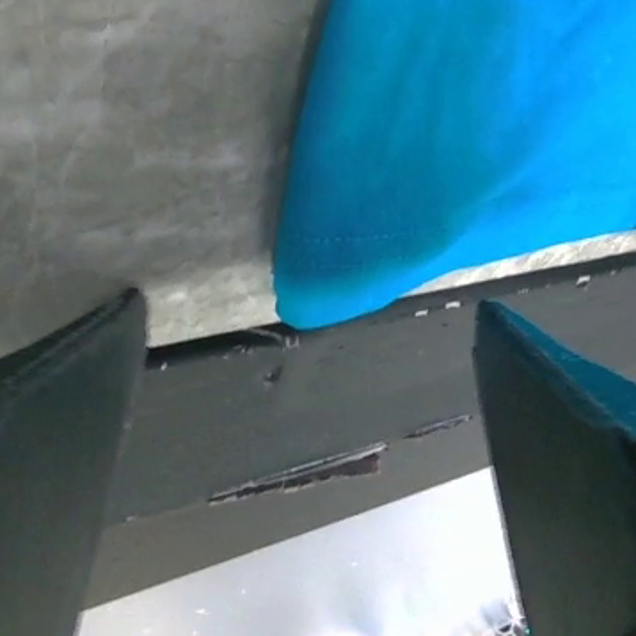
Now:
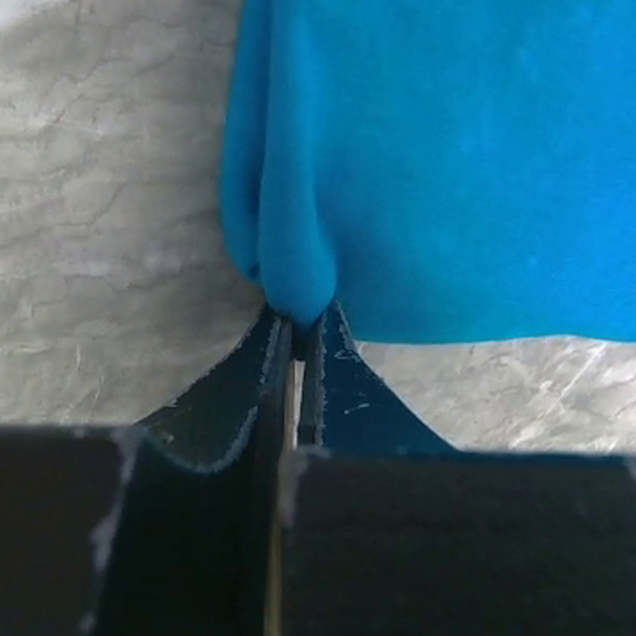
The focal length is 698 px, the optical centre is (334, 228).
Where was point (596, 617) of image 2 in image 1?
on the gripper
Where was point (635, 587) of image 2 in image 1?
on the gripper
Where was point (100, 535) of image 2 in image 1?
on the gripper
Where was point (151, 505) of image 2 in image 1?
on the gripper
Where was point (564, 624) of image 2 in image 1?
on the gripper
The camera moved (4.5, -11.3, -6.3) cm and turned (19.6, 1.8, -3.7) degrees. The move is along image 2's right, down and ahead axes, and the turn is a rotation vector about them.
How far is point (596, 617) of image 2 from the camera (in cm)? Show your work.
Match in image 1: it moves with the camera, so can't triangulate
Depth ≈ 2.9 cm
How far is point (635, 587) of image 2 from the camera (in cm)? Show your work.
Match in image 1: it moves with the camera, so can't triangulate
Depth ≈ 2.9 cm
